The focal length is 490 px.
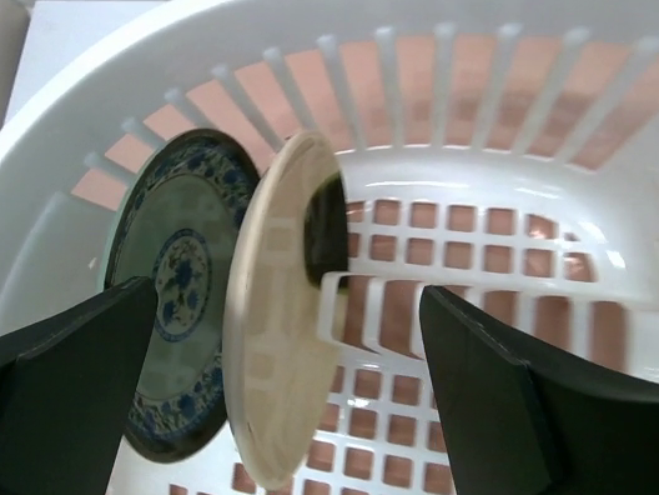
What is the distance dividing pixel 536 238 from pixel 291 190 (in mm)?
163

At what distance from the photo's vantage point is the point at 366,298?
253mm

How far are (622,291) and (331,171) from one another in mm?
168

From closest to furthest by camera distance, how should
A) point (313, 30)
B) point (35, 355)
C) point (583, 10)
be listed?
1. point (35, 355)
2. point (583, 10)
3. point (313, 30)

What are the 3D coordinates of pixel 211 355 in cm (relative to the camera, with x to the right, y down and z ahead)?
(-6.2, 5.6, 25.4)

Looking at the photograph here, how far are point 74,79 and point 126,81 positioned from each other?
0.018m

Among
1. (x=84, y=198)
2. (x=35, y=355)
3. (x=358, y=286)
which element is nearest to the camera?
(x=35, y=355)

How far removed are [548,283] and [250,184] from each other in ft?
0.569

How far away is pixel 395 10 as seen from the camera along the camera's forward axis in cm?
16.9

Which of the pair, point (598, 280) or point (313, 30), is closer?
point (313, 30)

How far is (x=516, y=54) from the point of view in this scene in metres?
0.183

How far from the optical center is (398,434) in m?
0.277

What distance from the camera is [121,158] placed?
0.676 feet

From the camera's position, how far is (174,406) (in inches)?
8.75

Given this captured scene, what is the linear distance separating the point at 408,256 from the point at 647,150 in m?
0.129

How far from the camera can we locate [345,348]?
285 mm

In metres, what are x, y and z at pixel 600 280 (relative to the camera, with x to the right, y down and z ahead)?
(0.146, 0.018, 0.271)

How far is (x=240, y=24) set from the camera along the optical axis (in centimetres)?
17.1

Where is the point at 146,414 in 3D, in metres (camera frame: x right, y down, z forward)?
(-0.076, 0.070, 0.201)

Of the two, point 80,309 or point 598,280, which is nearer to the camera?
point 80,309

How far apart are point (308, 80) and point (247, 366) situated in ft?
0.396

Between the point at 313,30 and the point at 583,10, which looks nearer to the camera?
the point at 583,10

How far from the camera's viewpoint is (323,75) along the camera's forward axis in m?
0.203
